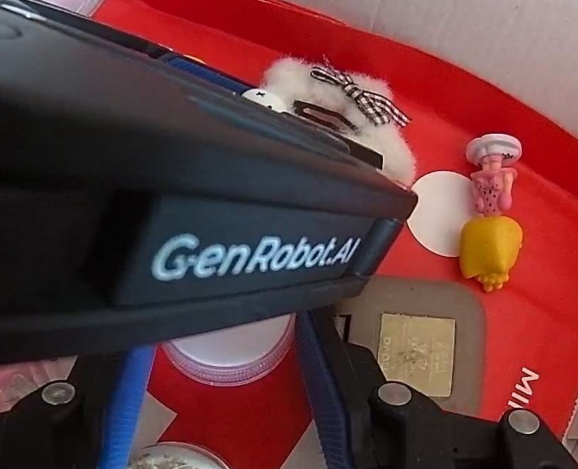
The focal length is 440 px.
**Question:** Quick one: the spot at pixel <511, 234> or the spot at pixel <372, 449>, which is farther out from the camera?
**Answer:** spot at pixel <511, 234>

**Question:** Please compute the straight-line distance between the spot at pixel <576, 133> and the spot at pixel <372, 449>. Report lengths in millimetres. Digits only.
**Answer:** 124

**Question:** Depth reading at the spot at pixel <404, 137>? Report lengths in millimetres. Digits only.
**Answer:** 158

